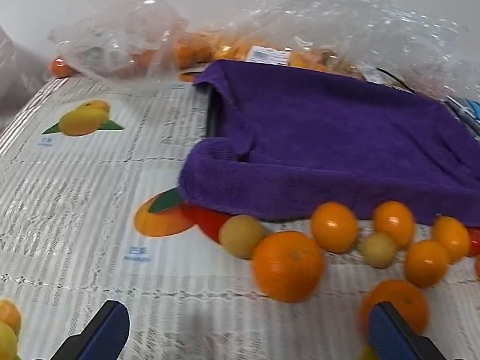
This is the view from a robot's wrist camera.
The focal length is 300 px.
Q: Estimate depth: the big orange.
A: 6.1 inches
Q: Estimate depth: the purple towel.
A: 11.2 inches
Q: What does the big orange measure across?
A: 1.6 inches
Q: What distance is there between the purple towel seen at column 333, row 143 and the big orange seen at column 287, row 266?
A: 6.9 inches
